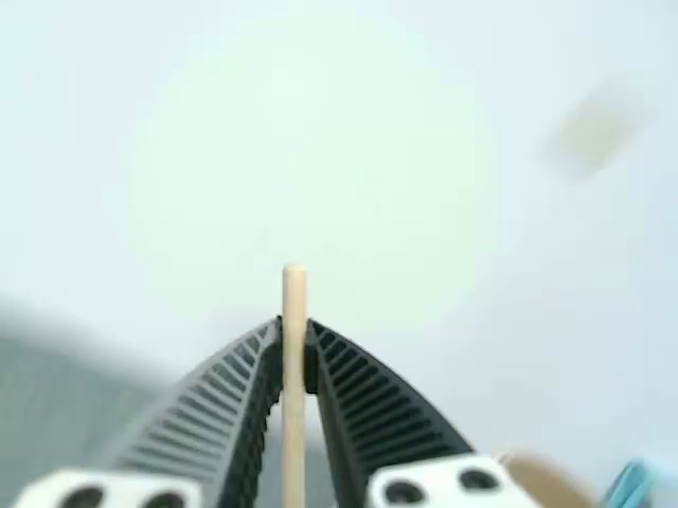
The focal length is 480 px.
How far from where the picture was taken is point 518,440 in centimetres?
52.3

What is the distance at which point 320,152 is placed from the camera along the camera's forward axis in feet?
1.33

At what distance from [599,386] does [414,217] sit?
26.9 cm

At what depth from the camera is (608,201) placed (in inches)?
16.30

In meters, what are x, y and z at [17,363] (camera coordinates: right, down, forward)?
(-0.239, 0.076, 0.357)

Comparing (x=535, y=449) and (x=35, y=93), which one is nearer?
(x=35, y=93)

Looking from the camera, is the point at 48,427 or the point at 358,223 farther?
the point at 358,223

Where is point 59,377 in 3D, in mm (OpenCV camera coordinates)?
(-213, 89, 366)

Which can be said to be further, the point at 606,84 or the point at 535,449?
the point at 535,449

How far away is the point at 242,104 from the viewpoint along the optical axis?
1.280 ft

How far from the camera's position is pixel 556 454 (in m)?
0.53

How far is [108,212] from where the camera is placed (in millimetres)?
427

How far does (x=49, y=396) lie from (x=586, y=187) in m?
0.46

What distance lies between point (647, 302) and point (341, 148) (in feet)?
1.06

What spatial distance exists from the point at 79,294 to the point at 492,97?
0.40 metres

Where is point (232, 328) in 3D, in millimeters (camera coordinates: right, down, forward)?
(-104, 66, 471)

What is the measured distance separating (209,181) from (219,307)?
0.12 metres

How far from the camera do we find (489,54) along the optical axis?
36.6 centimetres

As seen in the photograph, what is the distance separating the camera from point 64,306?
1.394ft

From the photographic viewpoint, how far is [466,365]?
0.49 meters

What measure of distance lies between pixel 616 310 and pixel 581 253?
7.4cm
